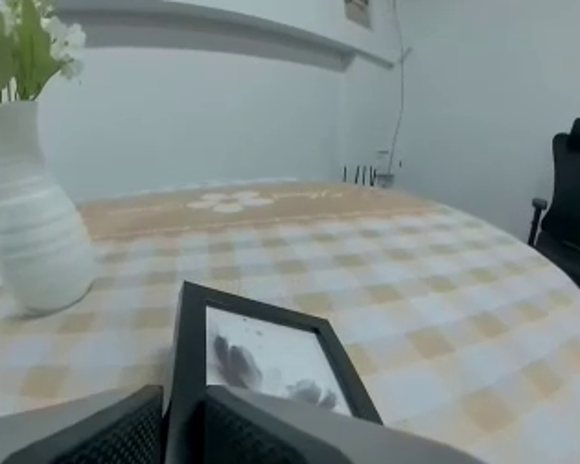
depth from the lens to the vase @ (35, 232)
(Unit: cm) Approx. 16.3 centimeters
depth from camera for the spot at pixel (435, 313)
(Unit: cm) Approx. 24.1 centimeters
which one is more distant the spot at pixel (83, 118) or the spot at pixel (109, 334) The spot at pixel (83, 118)
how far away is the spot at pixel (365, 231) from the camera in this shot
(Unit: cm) Approx. 42.5 centimeters
